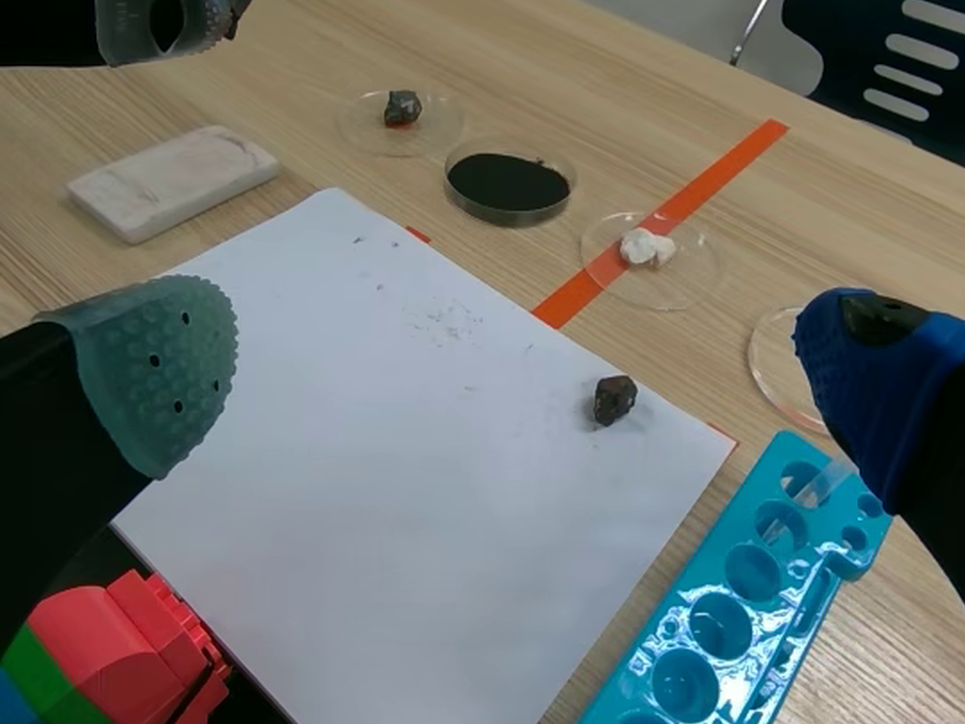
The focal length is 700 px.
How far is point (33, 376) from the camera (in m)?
0.074
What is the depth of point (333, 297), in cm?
38.8
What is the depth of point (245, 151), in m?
0.455
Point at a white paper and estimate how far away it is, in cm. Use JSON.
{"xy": [402, 526], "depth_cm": 30.1}
